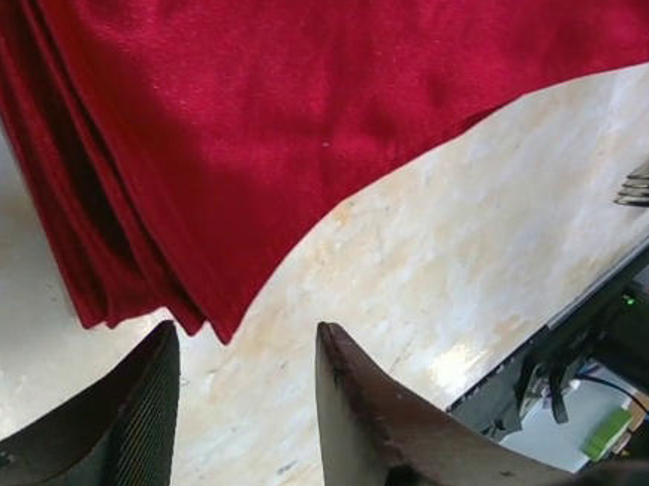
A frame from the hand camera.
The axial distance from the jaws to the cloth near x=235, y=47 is 4.1 centimeters.
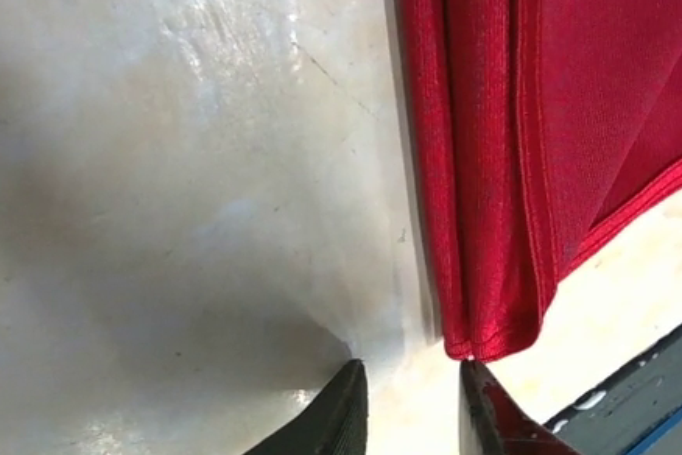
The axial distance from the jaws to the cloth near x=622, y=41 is 4.8 centimeters.
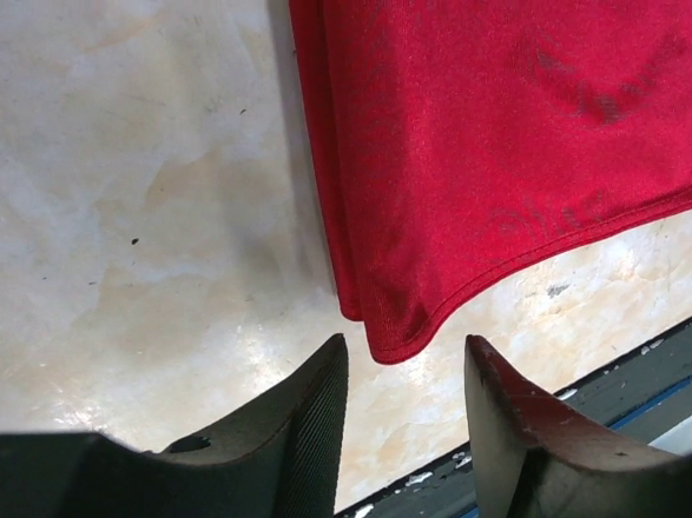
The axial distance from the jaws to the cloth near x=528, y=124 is 6.0 centimeters.
